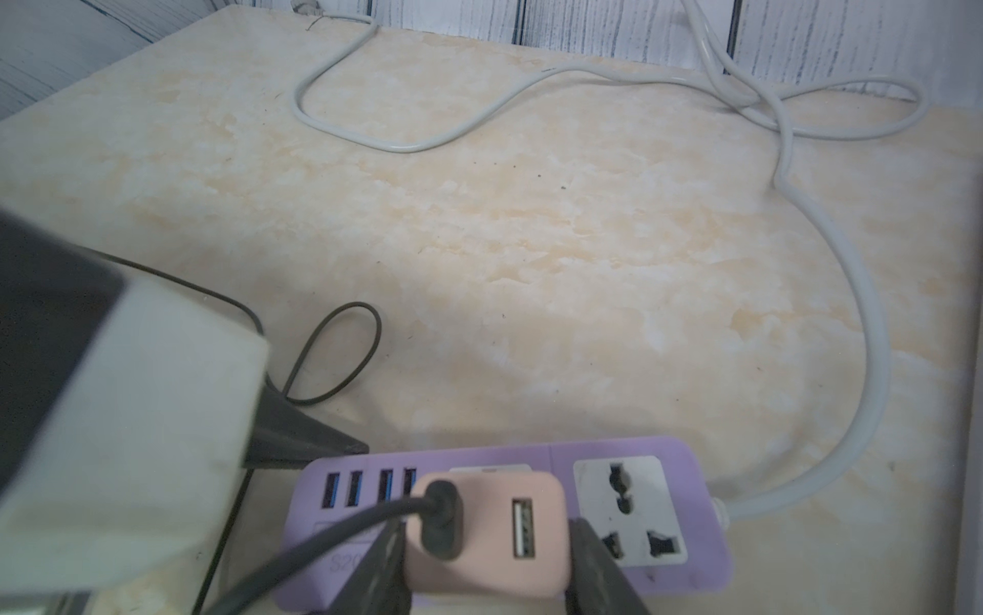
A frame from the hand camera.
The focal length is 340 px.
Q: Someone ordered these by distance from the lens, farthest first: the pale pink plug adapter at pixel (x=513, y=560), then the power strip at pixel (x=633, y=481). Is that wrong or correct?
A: wrong
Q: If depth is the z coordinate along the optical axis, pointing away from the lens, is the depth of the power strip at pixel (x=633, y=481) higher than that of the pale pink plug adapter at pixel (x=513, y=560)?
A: yes
